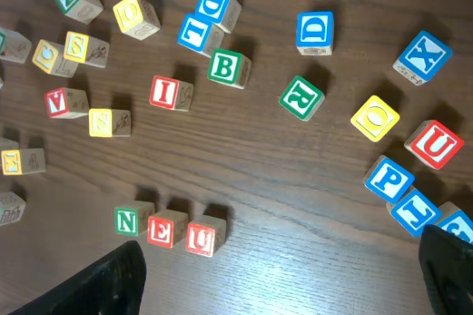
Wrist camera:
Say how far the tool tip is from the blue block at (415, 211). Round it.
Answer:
19 centimetres
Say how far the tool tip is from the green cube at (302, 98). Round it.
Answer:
19 centimetres
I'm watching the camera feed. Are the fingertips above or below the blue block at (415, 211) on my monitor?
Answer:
below
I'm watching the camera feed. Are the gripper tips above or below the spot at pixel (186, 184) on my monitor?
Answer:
below
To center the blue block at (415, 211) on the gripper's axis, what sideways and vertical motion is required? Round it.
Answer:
12 centimetres to the right, 8 centimetres down
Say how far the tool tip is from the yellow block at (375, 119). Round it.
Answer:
19 centimetres
